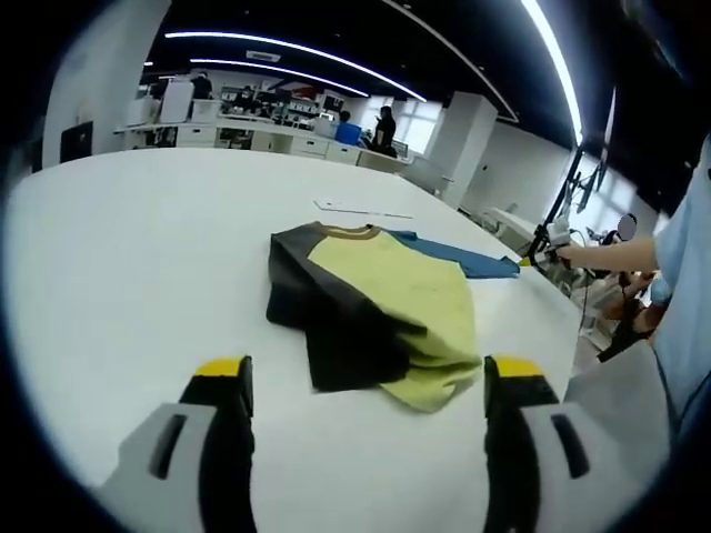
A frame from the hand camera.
estimated depth of the garment near <389, 294> (feet)	1
point <237, 248>–point <496, 82> distance (feet)	15
d(the garment near <389, 294>, point <492, 212>) (feet)	8
point <496, 82> depth (from camera) (feet)	9
point <256, 178>–point <443, 92> distance (feet)	18
